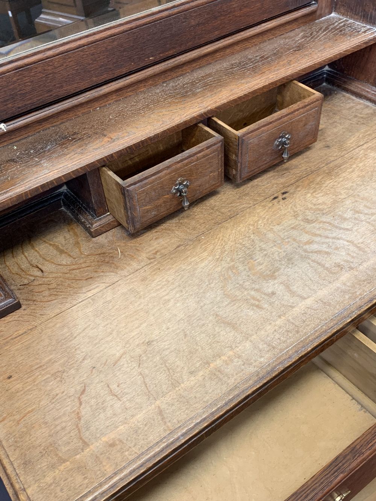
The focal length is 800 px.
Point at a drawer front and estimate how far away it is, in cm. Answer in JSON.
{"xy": [163, 180], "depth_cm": 112.9}
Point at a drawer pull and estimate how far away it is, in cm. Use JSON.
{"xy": [182, 191], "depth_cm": 116.1}
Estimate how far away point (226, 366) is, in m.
1.003
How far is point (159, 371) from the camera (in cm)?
100.6
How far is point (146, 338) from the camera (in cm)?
104.0
